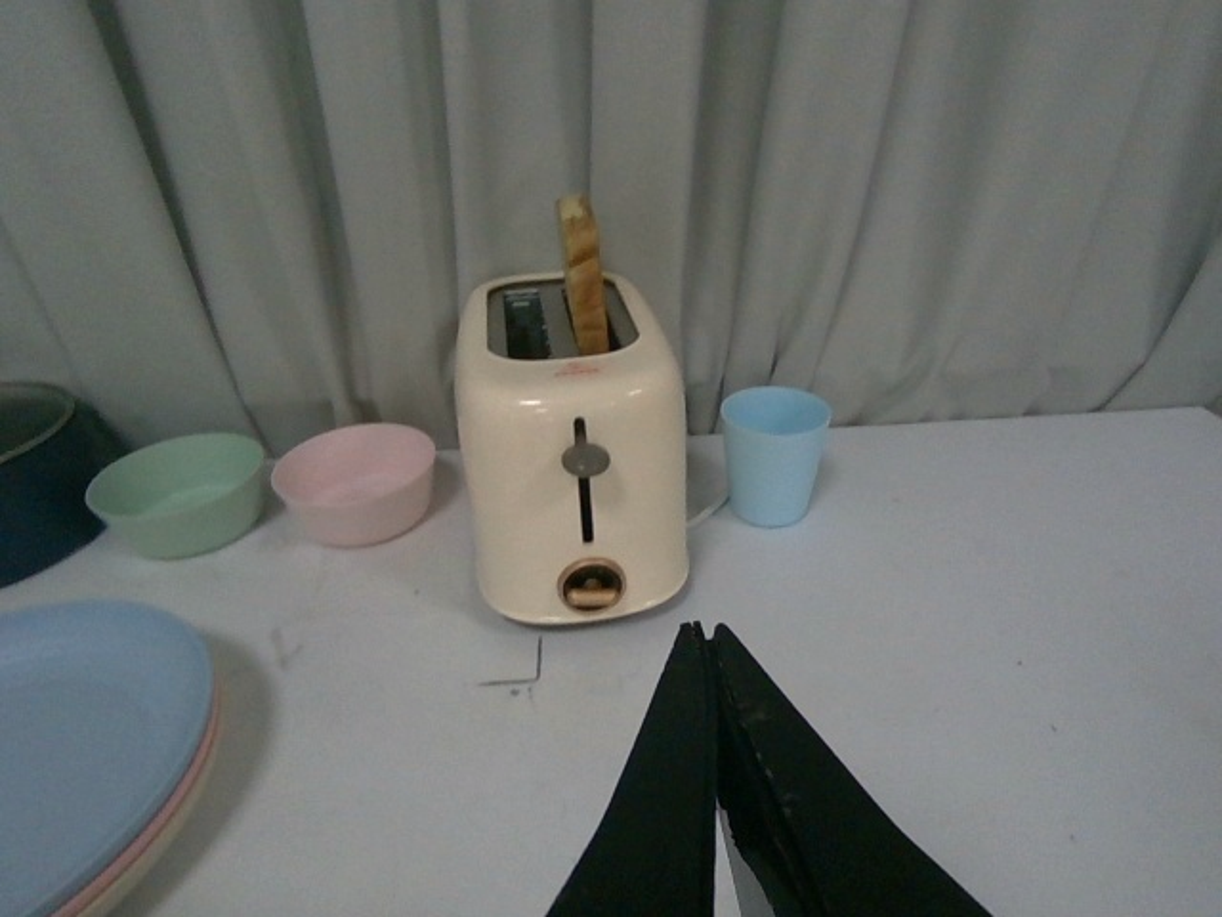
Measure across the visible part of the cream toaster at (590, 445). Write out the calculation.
Physical size ≈ 12.4 cm
Edges: (462, 456), (683, 438)
Size in the image = √((683 - 462)² + (456 - 438)²) = 222 px
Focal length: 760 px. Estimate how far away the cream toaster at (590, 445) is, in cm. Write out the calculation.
Distance = focal length · physical size / size in the image = 760 · 12.4 / 222 = 42.5 cm
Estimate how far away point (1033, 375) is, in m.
0.661
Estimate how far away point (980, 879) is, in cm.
33.2
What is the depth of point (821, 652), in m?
0.453
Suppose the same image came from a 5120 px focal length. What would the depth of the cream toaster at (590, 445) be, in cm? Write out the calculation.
Distance = focal length · physical size / size in the image = 5120 · 12.4 / 222 = 286.0 cm
